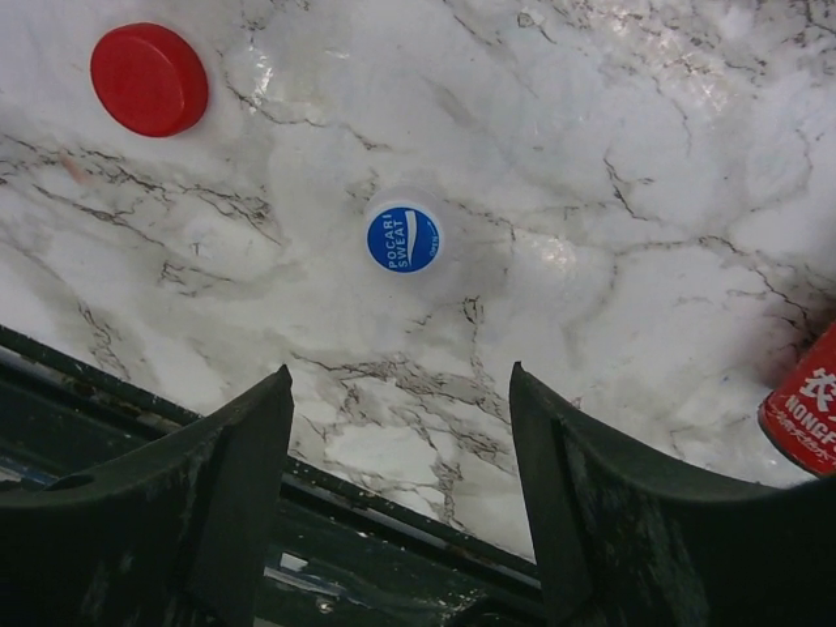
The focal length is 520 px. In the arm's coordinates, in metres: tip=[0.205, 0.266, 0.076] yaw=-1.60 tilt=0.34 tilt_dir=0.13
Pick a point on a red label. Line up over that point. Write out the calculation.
Red label: at (800, 412)
Going straight down, the gripper lands at: (413, 286)
Gap right in the image ≈ 0.142 m
Gap up in the image ≈ -0.032 m
Image right, in the arm's axes = (cos(yaw), sin(yaw)) = (cos(-1.60), sin(-1.60)) = (-0.029, -1.000)
Image up, in the arm's axes = (-sin(yaw), cos(yaw)) = (1.000, -0.029)
Move = gap right × image right + gap up × image up = 0.142 × (-0.029, -1.000) + (-0.032) × (1.000, -0.029) = (-0.036, -0.141) m
Goal = tip + move = (0.205, 0.266) + (-0.036, -0.141) = (0.169, 0.125) m
Distance to move = √((-0.036)² + (-0.141)²) = 0.146 m
Lined up already (within 0.02 m)? 0.146 ≥ 0.02, so no
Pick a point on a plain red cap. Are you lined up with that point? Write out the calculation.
Plain red cap: at (149, 75)
Going straight down, the gripper lands at: (413, 286)
Gap right in the image ≈ -0.077 m
Gap up in the image ≈ 0.078 m
Image right, in the arm's axes = (cos(yaw), sin(yaw)) = (cos(-1.60), sin(-1.60)) = (-0.029, -1.000)
Image up, in the arm's axes = (-sin(yaw), cos(yaw)) = (1.000, -0.029)
Move = gap right × image right + gap up × image up = -0.077 × (-0.029, -1.000) + 0.078 × (1.000, -0.029) = (0.080, 0.075) m
Goal = tip + move = (0.205, 0.266) + (0.080, 0.075) = (0.285, 0.341) m
Distance to move = √(0.080² + 0.075²) = 0.110 m
Lined up (within 0.02 m)? 0.110 ≥ 0.02, so no
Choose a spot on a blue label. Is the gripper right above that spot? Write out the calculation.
Blue label: at (405, 238)
Going straight down, the gripper lands at: (413, 286)
Gap right in the image ≈ -0.002 m
Gap up in the image ≈ 0.027 m
Image right, in the arm's axes = (cos(yaw), sin(yaw)) = (cos(-1.60), sin(-1.60)) = (-0.029, -1.000)
Image up, in the arm's axes = (-sin(yaw), cos(yaw)) = (1.000, -0.029)
Move = gap right × image right + gap up × image up = -0.002 × (-0.029, -1.000) + 0.027 × (1.000, -0.029) = (0.027, 0.001) m
Goal = tip + move = (0.205, 0.266) + (0.027, 0.001) = (0.232, 0.267) m
Distance to move = √(0.027² + 0.001²) = 0.027 m
Lined up (within 0.02 m)? 0.027 ≥ 0.02, so no
